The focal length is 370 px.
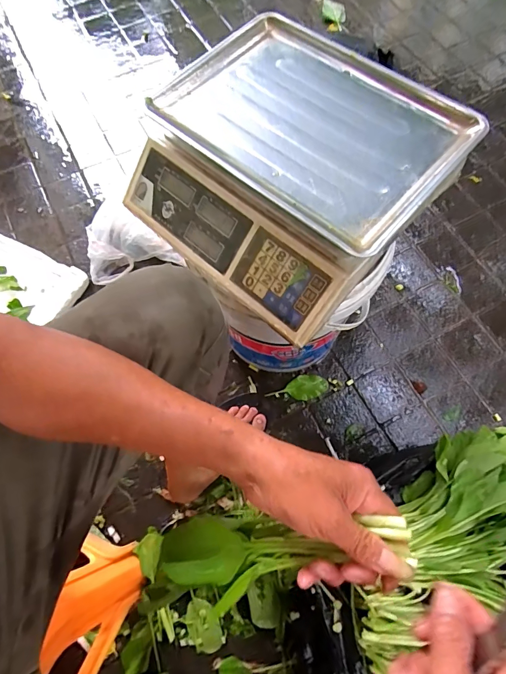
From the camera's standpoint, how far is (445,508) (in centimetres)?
52.2

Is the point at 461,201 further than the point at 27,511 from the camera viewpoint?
Yes

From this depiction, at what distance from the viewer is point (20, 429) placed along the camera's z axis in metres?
0.285

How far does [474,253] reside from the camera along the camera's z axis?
909 millimetres

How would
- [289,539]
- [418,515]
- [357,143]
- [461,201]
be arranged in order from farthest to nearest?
[461,201] → [418,515] → [357,143] → [289,539]

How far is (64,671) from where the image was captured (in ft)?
2.049

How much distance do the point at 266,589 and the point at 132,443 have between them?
0.513 m

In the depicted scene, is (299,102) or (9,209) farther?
(9,209)

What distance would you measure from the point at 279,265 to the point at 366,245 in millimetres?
100

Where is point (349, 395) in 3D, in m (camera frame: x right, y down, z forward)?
(0.203, 0.122, 0.784)

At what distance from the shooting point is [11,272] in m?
0.893

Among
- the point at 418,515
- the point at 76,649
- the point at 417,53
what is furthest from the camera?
the point at 417,53

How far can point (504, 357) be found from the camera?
80.9 cm

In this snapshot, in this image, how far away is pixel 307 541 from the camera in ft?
0.954

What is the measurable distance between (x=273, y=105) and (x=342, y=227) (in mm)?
194

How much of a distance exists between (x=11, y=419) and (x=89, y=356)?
0.073 m

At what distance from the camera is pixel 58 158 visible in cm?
107.6

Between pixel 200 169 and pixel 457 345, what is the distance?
673 millimetres

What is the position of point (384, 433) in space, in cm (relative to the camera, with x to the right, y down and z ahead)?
(26.3, 19.4, 75.0)

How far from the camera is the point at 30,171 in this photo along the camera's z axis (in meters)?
1.050

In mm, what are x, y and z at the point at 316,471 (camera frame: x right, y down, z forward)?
(44, 95, 262)
